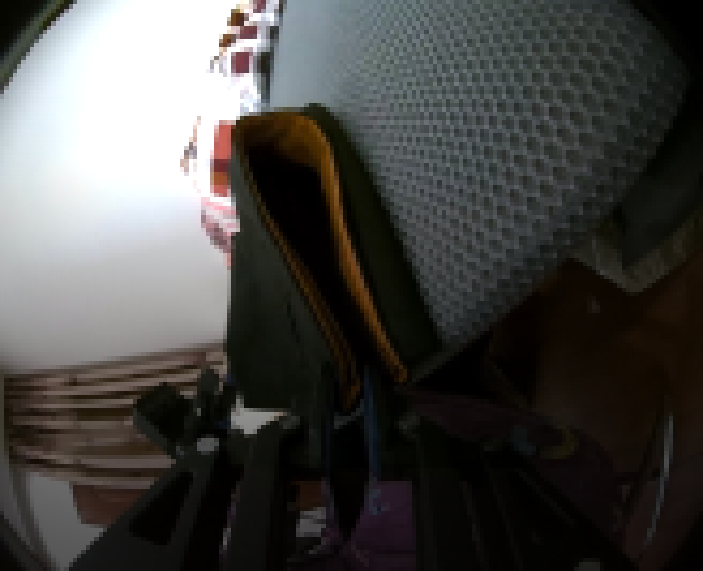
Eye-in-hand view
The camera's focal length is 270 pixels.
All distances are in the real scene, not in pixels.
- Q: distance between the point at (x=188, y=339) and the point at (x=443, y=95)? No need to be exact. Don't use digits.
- one hundred forty-eight centimetres
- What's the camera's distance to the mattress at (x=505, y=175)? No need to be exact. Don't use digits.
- seven centimetres
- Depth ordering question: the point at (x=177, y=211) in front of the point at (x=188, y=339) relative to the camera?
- yes
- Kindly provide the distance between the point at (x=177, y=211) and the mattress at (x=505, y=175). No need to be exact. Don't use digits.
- eighty-four centimetres
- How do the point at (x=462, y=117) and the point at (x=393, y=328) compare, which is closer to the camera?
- the point at (x=462, y=117)
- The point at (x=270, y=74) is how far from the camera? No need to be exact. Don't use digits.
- thirty-four centimetres
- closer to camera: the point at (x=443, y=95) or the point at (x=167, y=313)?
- the point at (x=443, y=95)
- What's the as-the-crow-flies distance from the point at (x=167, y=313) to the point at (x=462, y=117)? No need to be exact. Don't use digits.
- one hundred twenty-six centimetres
